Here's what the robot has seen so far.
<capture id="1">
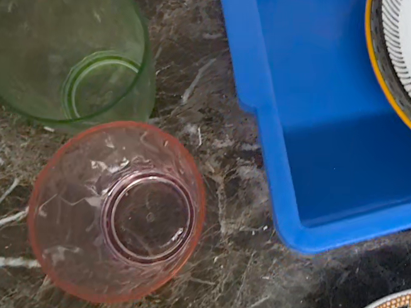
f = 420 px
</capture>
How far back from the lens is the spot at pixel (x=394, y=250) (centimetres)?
30.0
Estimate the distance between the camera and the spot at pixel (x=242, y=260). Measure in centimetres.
30.7
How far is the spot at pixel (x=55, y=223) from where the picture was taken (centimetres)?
24.6
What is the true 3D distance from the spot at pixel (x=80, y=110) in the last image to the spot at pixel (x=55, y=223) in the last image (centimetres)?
10.6
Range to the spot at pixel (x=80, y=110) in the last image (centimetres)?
33.1
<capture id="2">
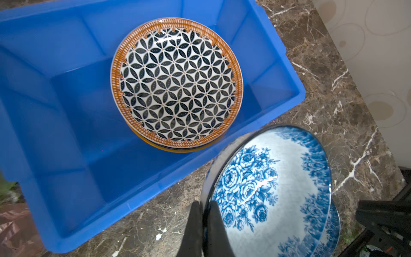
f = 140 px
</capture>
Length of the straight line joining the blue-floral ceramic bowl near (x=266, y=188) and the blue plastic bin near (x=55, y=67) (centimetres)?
33.9
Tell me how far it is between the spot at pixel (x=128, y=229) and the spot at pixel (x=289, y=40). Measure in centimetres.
52.4
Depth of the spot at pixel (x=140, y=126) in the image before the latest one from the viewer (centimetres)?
23.4
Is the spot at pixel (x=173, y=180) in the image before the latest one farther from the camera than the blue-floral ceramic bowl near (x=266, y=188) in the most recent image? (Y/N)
Y
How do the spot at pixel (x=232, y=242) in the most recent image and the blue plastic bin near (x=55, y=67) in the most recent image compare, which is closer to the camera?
spot at pixel (x=232, y=242) in the most recent image
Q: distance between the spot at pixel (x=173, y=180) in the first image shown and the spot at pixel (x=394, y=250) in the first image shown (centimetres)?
17.0
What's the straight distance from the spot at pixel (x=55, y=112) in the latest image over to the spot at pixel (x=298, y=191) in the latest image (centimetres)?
32.6
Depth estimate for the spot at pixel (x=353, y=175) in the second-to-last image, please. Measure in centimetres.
30.5
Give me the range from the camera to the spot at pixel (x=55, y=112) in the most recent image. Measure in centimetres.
21.2
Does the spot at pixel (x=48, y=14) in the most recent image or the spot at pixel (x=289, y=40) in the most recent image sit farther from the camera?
spot at pixel (x=289, y=40) in the most recent image
